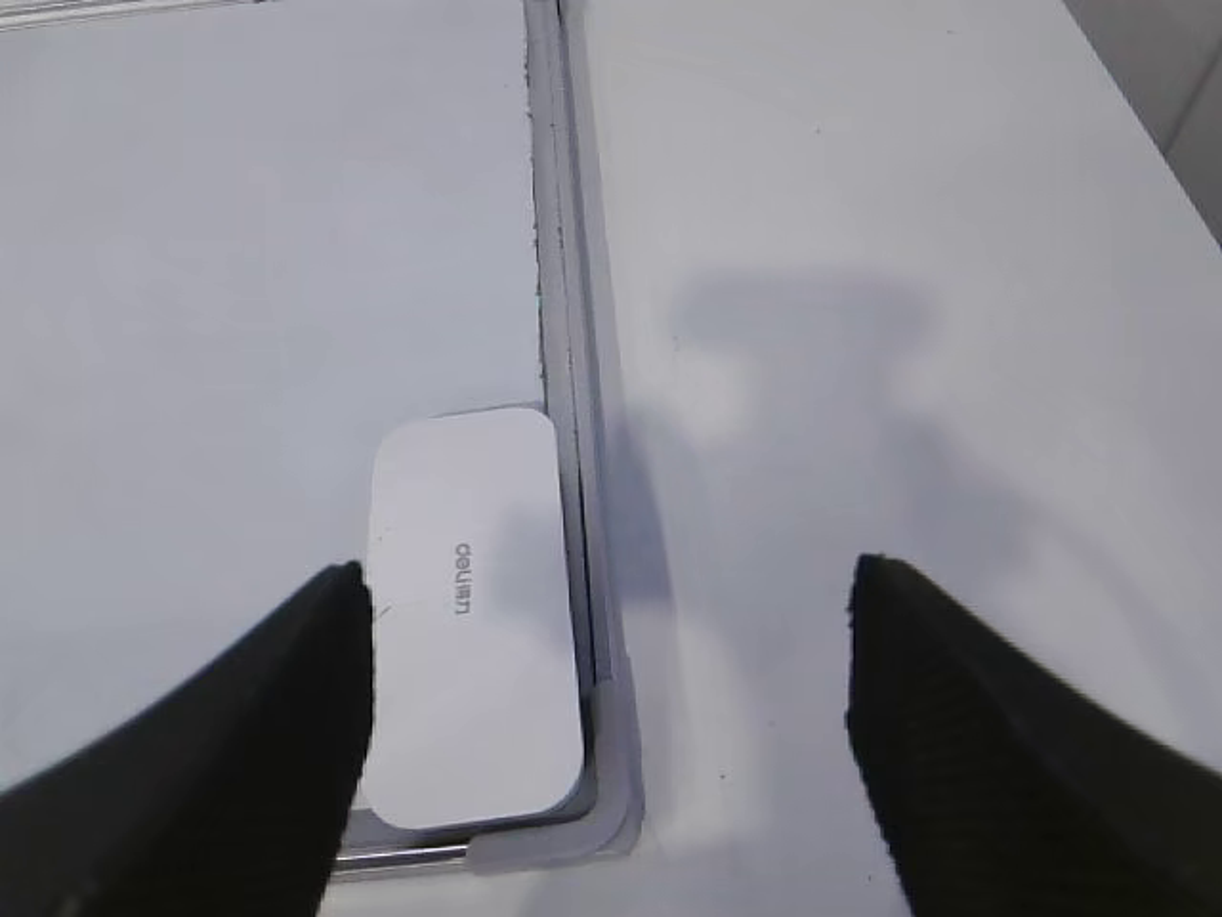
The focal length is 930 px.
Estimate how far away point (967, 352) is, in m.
0.35
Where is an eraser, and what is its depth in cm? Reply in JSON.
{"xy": [470, 610], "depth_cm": 30.0}
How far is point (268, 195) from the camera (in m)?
0.41
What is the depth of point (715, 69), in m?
0.45
